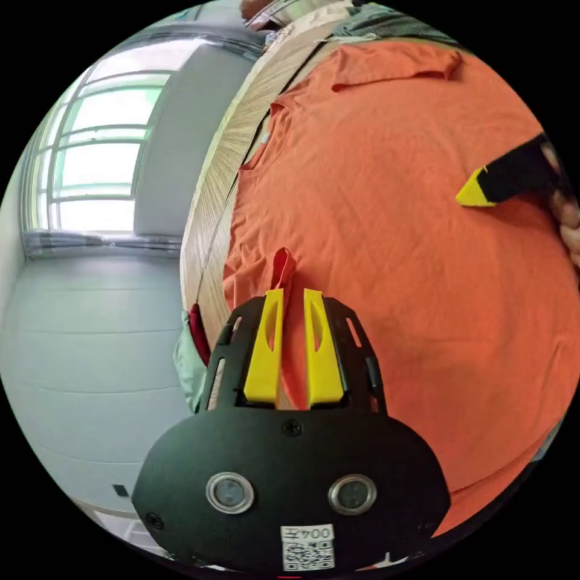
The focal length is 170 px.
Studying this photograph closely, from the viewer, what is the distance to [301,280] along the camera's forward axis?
246 millimetres

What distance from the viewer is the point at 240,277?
30.3 cm

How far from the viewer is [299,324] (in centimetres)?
24.0

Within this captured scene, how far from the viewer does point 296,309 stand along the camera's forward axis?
0.244 m

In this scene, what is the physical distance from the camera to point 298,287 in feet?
0.809

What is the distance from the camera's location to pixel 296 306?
24.5 cm
